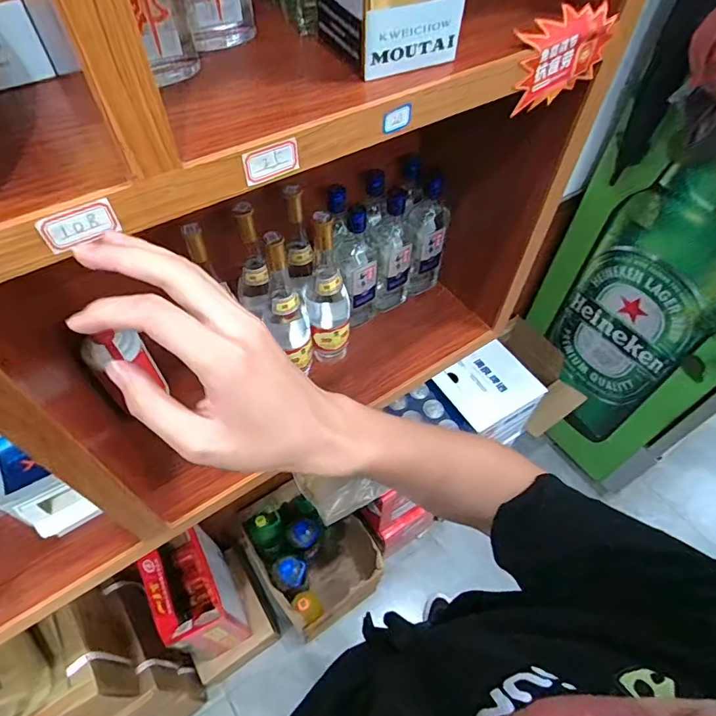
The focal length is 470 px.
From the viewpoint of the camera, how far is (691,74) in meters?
0.790

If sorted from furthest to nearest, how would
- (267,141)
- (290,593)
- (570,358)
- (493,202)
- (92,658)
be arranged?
(570,358) → (290,593) → (92,658) → (493,202) → (267,141)

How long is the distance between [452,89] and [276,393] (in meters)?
0.312

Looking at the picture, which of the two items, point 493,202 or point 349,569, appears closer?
point 493,202

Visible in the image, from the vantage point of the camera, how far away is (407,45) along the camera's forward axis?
36.9 centimetres

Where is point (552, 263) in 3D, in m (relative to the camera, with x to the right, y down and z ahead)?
(0.590, -0.288, 1.414)

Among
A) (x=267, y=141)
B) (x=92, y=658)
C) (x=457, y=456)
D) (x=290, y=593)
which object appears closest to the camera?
(x=267, y=141)

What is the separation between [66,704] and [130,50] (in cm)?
101.2

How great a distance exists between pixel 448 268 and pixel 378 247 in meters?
0.178

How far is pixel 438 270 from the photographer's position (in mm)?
883

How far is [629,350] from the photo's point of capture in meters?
1.300

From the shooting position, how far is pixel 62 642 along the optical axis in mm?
833

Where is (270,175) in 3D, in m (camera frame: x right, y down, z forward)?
(-0.065, -0.135, 0.346)

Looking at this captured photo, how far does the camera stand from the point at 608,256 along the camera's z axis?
1.235 m

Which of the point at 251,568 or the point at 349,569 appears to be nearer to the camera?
the point at 251,568

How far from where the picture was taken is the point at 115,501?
54.3 centimetres

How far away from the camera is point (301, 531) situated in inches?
53.96

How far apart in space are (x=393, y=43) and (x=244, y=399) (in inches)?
12.06

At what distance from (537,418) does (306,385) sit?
5.428 ft

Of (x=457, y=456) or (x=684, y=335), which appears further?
(x=684, y=335)

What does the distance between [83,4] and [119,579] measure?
124.4 centimetres

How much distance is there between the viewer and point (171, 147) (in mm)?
292

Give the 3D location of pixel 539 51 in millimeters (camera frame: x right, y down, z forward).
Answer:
(163, -275, 419)
